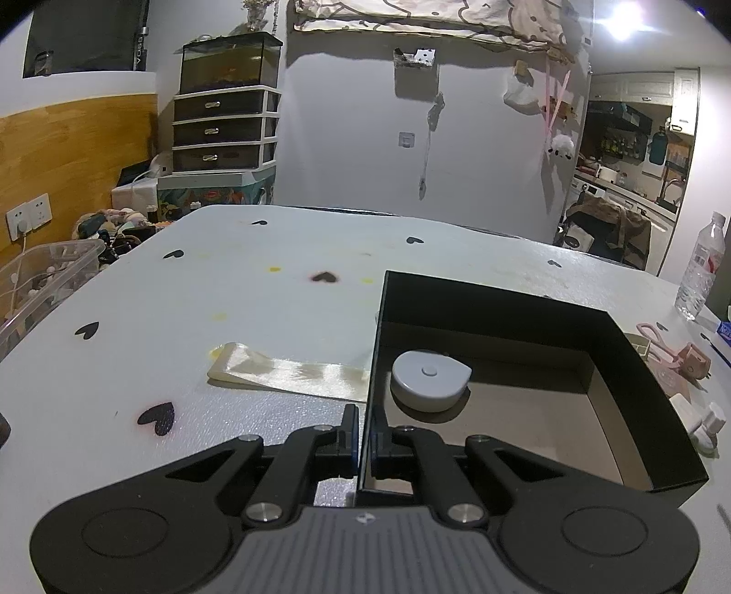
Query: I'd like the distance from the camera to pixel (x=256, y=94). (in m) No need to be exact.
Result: 0.83
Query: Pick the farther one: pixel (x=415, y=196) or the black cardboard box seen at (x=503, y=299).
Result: pixel (x=415, y=196)
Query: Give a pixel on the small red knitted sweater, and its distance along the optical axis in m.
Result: Small red knitted sweater not found.
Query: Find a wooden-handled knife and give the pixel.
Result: Can't see any wooden-handled knife.
